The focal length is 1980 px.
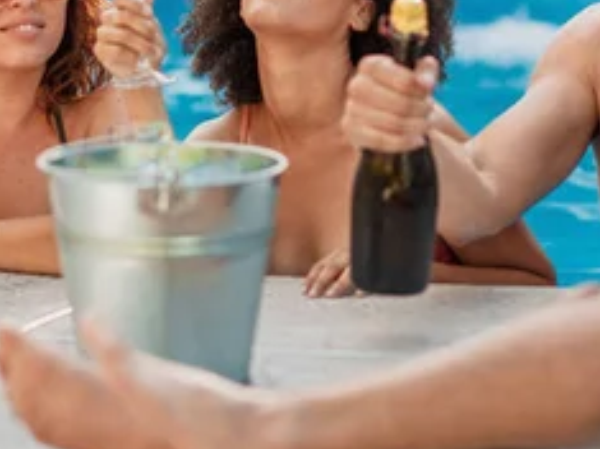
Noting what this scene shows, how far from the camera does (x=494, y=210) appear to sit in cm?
388

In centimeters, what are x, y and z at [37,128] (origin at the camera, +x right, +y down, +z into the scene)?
(-58, -21, 438)

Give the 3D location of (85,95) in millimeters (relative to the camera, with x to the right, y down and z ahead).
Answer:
(-472, -284, 4368)

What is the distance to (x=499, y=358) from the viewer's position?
2.68m

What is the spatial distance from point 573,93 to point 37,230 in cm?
112

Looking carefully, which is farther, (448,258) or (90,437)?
(448,258)

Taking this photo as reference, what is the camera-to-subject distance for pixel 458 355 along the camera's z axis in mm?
2691

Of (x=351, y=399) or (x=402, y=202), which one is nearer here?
(x=351, y=399)

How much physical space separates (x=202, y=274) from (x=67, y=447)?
0.34 meters

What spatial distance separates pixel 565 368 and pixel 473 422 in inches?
5.7

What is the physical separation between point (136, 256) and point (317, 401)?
439mm

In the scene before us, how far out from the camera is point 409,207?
131 inches

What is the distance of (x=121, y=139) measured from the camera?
3.34 meters

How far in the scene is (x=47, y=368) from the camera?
2.81 m

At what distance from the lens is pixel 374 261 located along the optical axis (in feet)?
11.0

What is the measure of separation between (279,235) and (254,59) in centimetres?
43

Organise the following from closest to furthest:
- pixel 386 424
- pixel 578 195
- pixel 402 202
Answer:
pixel 386 424
pixel 402 202
pixel 578 195

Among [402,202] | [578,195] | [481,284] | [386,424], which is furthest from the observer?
[578,195]

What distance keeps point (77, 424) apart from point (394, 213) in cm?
75

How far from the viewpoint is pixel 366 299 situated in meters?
3.78

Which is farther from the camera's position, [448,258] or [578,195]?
[578,195]

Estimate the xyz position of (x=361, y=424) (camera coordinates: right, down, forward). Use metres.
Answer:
(0.08, 0.27, 2.66)

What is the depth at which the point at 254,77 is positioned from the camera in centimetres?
453
